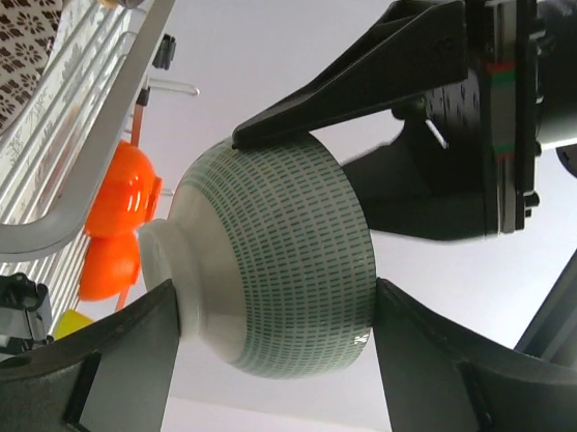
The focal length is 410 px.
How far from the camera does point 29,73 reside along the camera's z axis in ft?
0.521

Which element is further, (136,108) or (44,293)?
(136,108)

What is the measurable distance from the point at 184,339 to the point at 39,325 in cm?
5.6

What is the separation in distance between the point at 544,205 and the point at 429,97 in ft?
2.412

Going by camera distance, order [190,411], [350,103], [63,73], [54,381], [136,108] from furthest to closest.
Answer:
[190,411], [136,108], [63,73], [350,103], [54,381]

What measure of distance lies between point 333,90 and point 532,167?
72 millimetres

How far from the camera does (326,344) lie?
13.5 cm

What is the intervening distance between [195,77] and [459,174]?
1.828ft

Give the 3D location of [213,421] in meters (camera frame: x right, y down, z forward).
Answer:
(-0.156, 0.430, 0.828)

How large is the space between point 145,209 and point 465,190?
353 mm

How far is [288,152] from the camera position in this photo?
14.1cm

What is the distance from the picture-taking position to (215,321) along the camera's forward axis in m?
0.136

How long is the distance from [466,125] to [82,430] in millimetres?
147

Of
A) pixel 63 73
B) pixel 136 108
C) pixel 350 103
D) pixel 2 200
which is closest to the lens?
pixel 350 103

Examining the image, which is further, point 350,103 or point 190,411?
point 190,411

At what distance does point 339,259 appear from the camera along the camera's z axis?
13.1cm

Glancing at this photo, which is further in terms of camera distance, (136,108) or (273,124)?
(136,108)

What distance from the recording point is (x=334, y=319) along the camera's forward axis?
0.133 meters

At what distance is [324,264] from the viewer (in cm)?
13.0

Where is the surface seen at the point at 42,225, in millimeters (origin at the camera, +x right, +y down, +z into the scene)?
(-75, 3, 121)

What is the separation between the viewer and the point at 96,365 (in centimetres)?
7.6

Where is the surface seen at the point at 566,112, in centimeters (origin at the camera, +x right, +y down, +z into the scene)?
(10.0, -3.7, 14.9)

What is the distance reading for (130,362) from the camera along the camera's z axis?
0.302 feet
